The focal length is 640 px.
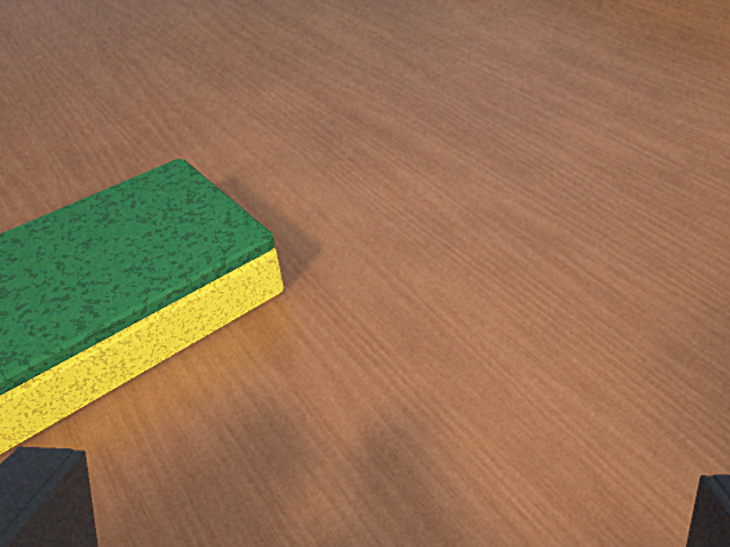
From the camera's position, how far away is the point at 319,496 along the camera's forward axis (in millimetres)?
173

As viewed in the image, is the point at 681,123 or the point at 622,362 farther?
the point at 681,123

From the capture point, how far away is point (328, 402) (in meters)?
0.20

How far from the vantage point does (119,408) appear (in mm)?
199

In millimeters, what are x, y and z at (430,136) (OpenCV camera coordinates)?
(31, -65, 305)

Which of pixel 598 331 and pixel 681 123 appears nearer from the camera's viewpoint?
pixel 598 331

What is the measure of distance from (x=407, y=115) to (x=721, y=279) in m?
0.16

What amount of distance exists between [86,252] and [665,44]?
1.076 feet

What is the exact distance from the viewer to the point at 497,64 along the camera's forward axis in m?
0.36

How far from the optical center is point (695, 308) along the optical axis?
214 mm

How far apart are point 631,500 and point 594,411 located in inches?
1.11

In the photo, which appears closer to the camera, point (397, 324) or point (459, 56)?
point (397, 324)

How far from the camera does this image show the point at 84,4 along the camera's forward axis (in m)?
0.46

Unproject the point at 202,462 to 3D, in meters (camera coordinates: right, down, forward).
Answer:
(-0.046, 0.054, 0.183)

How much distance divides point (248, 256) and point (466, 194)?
4.08 inches

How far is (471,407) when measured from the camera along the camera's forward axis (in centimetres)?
19.1

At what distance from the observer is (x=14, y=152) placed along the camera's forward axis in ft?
1.03
